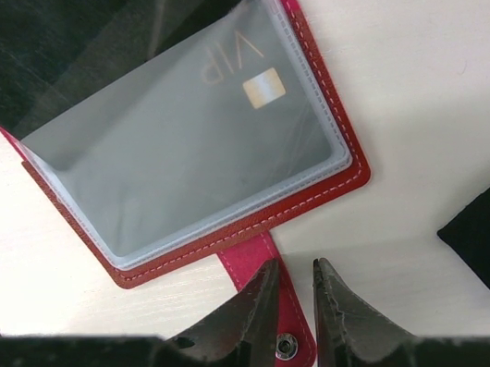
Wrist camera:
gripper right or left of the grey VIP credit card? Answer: right
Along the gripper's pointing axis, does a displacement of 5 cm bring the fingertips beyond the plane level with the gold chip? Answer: yes
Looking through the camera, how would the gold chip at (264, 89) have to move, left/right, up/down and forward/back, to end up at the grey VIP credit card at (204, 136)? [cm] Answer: left 1.9 cm, down 1.3 cm, forward 0.4 cm
